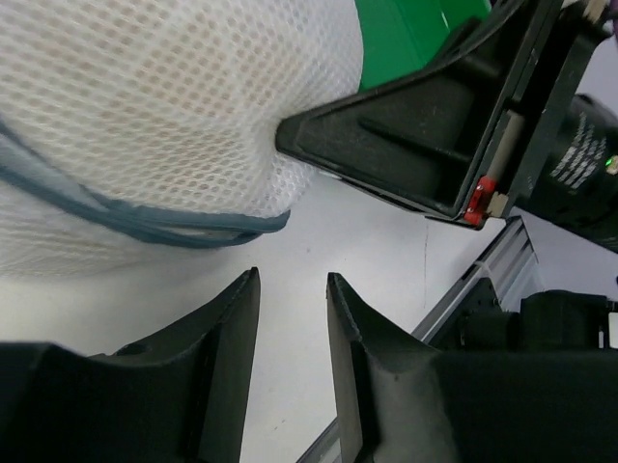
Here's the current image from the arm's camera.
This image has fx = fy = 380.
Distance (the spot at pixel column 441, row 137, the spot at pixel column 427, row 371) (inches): 5
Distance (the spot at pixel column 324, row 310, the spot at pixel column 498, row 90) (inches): 9
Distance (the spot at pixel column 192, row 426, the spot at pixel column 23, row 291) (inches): 7
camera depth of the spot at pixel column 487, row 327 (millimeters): 417
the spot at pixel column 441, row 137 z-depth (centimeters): 16
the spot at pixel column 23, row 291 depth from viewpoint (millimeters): 199
